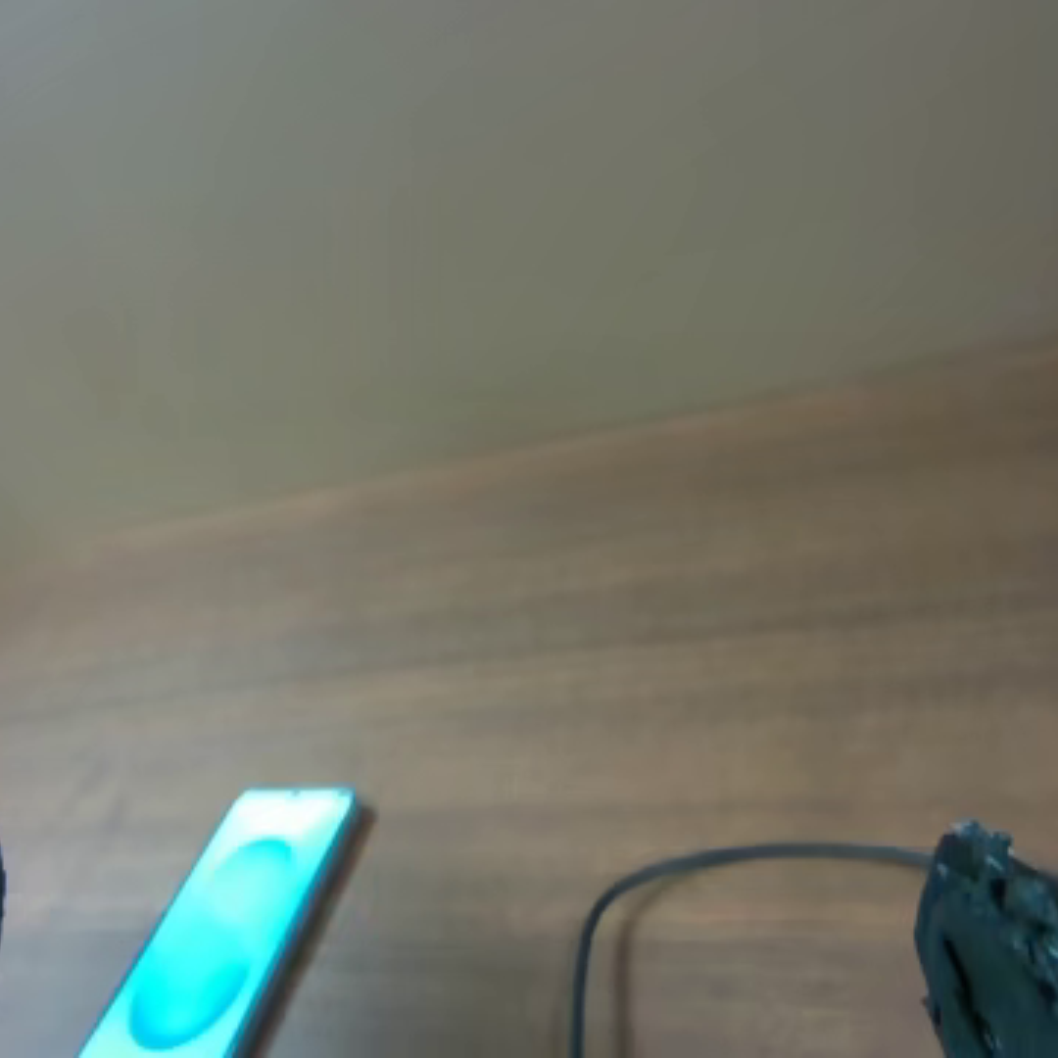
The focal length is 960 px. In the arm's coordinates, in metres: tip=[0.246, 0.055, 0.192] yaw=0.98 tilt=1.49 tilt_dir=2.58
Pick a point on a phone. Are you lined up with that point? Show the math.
Phone: at (189, 1009)
Going straight down, the gripper lands: below the picture
Offset right in the picture ≈ -0.180 m
Offset up in the picture ≈ 0.149 m
Picture right, in the arm's axes = (cos(yaw), sin(yaw)) = (cos(0.98), sin(0.98)) = (0.557, 0.830)
Picture up, in the arm's axes = (-sin(yaw), cos(yaw)) = (-0.830, 0.557)
Move = offset right * picture right + offset up * picture up = -0.180 * (0.557, 0.830) + 0.149 * (-0.830, 0.557) = (-0.224, -0.066) m
New position = tip + move = (0.246, 0.055) + (-0.224, -0.066) = (0.022, -0.011) m
Length of the move = sqrt((-0.224)^2 + (-0.066)^2) = 0.234 m
Lined up (within 0.02 m)? 0.234 >= 0.02, so no
